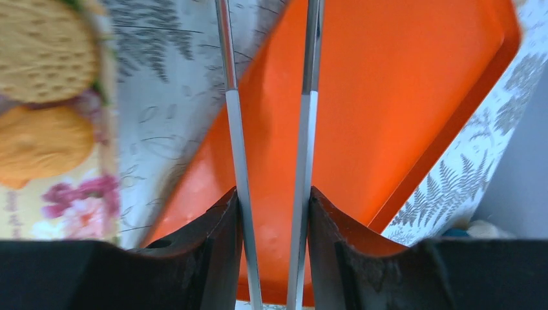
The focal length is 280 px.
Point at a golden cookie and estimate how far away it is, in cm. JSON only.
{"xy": [46, 135], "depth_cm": 13.0}
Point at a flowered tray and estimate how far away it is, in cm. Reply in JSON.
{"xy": [61, 206], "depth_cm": 16.2}
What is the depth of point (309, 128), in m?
0.124
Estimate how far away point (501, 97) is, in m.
0.293
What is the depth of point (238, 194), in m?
0.129
